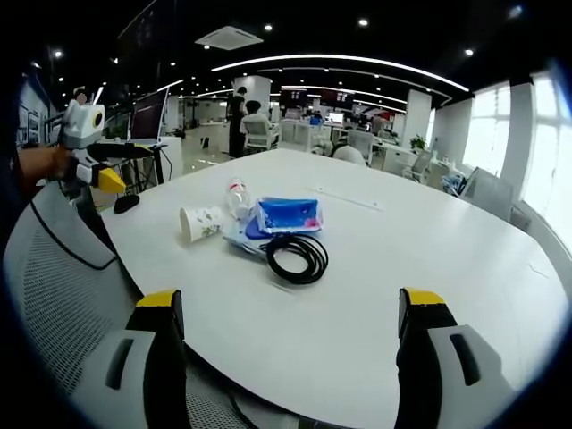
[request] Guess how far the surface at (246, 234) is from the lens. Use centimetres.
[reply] About 38.2 centimetres.
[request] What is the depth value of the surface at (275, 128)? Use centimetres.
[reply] Close to 292.1 centimetres.
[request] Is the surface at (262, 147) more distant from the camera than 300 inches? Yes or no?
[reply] no
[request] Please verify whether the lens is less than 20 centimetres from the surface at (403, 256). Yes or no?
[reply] no
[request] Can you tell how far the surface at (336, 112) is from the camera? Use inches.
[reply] Roughly 117.7 inches.
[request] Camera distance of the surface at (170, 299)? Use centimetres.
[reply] Estimated at 8.0 centimetres.
